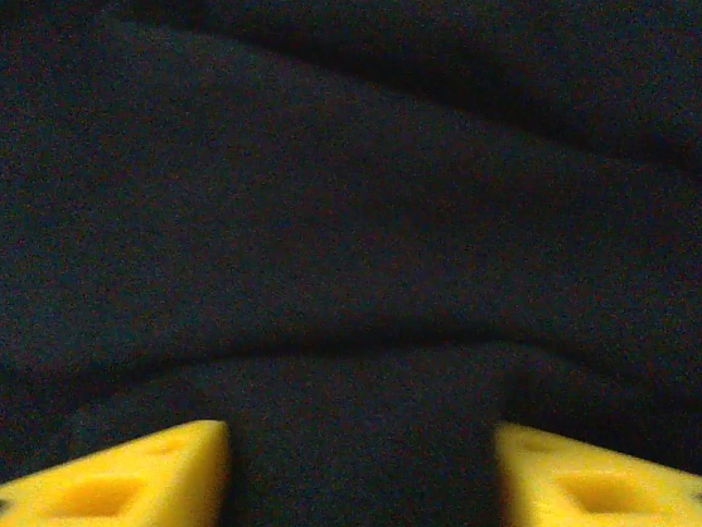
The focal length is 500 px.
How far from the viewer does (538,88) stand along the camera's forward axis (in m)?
0.093

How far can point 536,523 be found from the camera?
0.064m

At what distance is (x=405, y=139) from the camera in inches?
3.63

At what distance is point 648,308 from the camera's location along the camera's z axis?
3.64 inches

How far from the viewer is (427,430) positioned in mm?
78

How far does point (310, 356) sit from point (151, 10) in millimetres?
79

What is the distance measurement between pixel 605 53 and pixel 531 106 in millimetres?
16

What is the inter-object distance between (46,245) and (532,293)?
0.323 ft

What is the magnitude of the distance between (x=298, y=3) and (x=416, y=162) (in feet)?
0.128

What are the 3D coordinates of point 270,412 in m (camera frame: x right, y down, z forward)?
(-0.014, 0.025, 0.084)

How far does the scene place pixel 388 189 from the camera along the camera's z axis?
0.306ft

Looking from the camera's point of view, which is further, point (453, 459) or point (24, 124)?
point (24, 124)

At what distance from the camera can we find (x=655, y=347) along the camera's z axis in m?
0.090

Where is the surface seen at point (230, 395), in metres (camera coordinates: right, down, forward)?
(-0.022, 0.023, 0.088)

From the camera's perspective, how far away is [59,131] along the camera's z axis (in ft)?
0.345

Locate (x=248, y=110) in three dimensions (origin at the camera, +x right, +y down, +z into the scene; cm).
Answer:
(-2.0, -3.0, 9.6)

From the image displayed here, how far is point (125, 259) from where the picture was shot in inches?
3.84

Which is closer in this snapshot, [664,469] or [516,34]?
[664,469]

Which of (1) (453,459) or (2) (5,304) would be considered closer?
(1) (453,459)

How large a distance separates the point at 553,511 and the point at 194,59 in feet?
0.323
